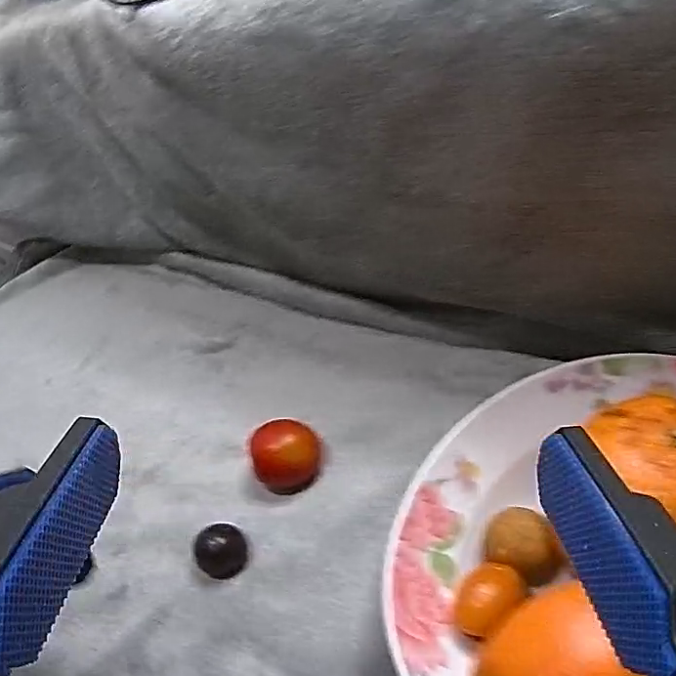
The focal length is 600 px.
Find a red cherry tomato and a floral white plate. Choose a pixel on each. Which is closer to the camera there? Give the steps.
Red cherry tomato: pixel (283, 446), depth ≈ 25.5 cm
Floral white plate: pixel (479, 473), depth ≈ 22.2 cm
Depths: 22.2 < 25.5
Answer: floral white plate
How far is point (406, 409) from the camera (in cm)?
28.1
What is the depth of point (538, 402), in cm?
23.3
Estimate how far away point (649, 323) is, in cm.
23.4
